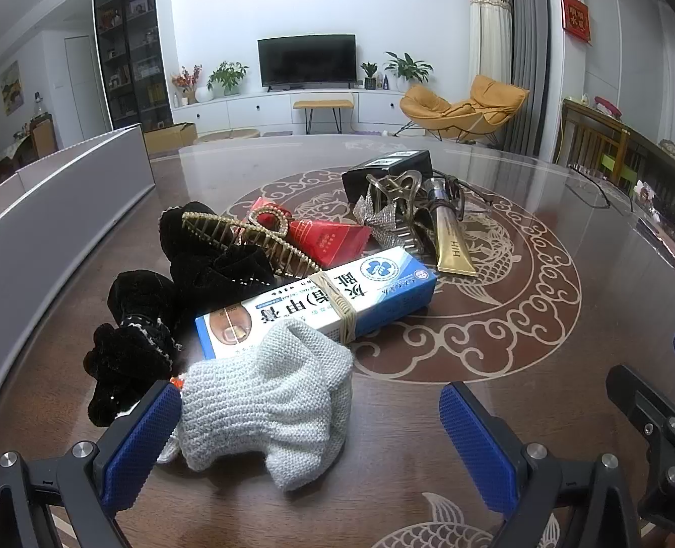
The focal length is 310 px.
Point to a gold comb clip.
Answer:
[250, 228]

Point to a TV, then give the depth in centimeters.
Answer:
[306, 61], 227.2 centimeters

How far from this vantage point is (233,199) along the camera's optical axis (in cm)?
37.0

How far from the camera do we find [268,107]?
2.416 m

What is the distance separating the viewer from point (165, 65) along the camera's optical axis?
6.804ft

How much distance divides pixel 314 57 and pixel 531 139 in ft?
6.563

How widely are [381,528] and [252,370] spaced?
99mm

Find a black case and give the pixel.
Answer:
(391, 168)

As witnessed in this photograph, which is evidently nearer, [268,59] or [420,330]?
[420,330]

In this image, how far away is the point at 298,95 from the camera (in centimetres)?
236.0

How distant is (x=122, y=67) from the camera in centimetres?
198.1

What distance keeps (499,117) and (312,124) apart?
5.081 feet

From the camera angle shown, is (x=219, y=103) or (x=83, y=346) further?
(x=219, y=103)

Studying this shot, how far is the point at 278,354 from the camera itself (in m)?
0.123

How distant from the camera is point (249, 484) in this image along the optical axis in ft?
0.399

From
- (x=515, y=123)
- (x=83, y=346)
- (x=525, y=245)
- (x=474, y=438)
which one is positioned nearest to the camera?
(x=474, y=438)

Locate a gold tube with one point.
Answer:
[451,243]

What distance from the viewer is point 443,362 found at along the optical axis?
0.185 meters

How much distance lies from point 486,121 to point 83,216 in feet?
6.792

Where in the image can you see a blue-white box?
(320, 301)

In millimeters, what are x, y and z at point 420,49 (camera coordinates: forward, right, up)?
(2195, 819, 2056)

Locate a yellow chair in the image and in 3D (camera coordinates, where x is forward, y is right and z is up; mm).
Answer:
(464, 107), at (1600, 809, 1033)

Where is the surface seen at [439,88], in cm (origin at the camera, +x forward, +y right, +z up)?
(242.0, 100.4, 175.7)
